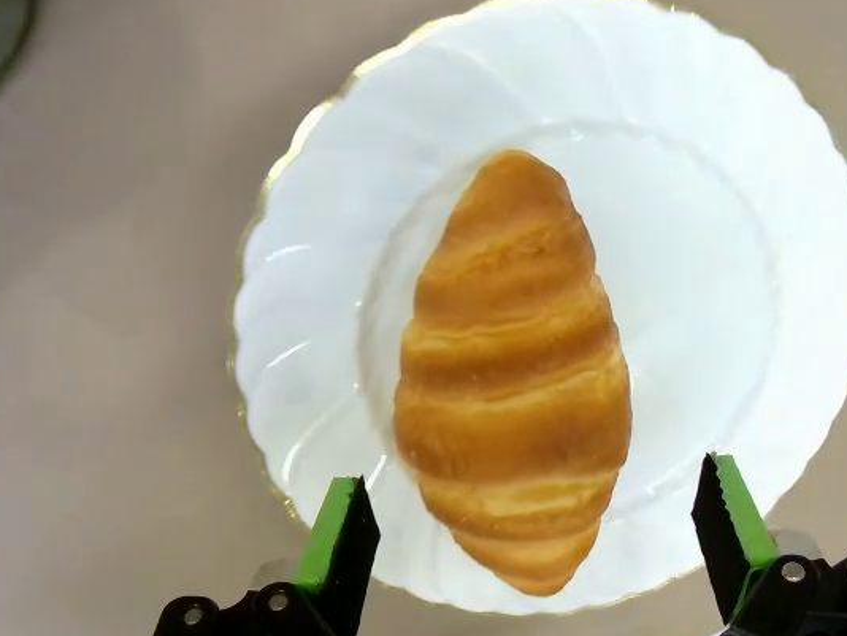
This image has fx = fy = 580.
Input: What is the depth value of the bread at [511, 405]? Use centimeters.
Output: ~14.5 cm.
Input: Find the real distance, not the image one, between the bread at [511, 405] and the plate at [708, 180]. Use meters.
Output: ~0.097 m.
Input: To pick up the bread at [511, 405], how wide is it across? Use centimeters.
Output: ~6.4 cm.
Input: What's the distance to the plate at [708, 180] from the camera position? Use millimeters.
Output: ~172 mm.
